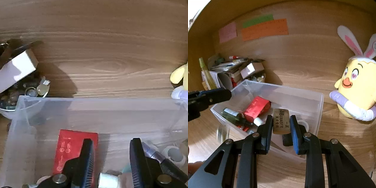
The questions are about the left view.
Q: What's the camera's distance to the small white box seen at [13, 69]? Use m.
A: The camera is 0.254 m from the small white box seen at [13, 69].
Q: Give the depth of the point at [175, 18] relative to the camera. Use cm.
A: Somewhere near 32.6 cm.
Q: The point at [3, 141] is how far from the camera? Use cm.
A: I'd estimate 26.8 cm.
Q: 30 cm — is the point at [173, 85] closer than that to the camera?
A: no
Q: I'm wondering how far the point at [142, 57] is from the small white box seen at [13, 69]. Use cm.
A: Estimated: 25.6 cm.
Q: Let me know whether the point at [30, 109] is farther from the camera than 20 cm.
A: yes
